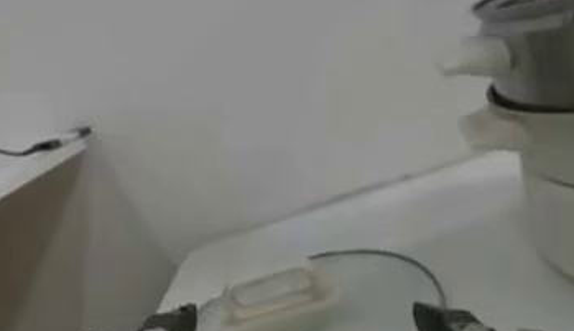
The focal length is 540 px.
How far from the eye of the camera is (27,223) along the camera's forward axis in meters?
0.81

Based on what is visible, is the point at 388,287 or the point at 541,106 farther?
the point at 388,287

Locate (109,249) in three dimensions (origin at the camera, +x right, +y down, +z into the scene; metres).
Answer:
(-0.272, 0.128, 0.817)

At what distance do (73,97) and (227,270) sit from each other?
13.04 inches

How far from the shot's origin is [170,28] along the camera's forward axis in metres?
0.73

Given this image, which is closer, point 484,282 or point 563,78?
point 563,78

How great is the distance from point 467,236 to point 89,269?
573mm

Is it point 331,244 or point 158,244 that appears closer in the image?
point 331,244

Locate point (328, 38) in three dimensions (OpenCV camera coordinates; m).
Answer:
(0.054, -0.166, 0.719)

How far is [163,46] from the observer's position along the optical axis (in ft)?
2.41

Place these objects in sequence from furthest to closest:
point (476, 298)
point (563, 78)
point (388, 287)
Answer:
point (388, 287), point (476, 298), point (563, 78)

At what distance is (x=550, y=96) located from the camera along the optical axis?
0.35 m

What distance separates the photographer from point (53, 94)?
759 millimetres

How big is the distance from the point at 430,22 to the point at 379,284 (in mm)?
367

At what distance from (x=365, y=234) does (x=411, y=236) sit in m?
0.06

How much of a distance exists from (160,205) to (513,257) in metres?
0.50

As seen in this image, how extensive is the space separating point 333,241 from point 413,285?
0.17m

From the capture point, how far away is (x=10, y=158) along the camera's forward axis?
0.72 m

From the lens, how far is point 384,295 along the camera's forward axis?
1.620 ft

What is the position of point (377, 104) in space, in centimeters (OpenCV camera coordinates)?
(12.2, -8.2, 73.9)

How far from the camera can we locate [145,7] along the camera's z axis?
0.72m

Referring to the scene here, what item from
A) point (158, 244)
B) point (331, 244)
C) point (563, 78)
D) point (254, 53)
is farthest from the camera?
point (158, 244)

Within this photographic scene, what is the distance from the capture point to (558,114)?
339mm
